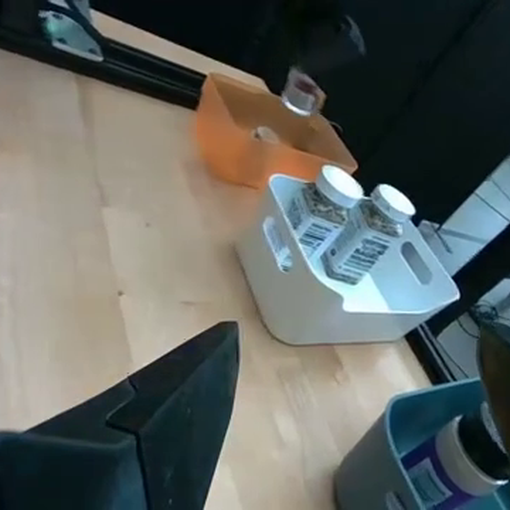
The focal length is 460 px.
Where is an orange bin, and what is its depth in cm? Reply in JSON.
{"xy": [227, 135], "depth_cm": 49.5}
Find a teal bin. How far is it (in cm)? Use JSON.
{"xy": [371, 476], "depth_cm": 28.4}
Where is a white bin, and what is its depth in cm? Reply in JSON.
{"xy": [318, 310], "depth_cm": 36.5}
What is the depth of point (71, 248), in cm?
33.6
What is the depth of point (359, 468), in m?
0.296
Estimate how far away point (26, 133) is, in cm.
39.1
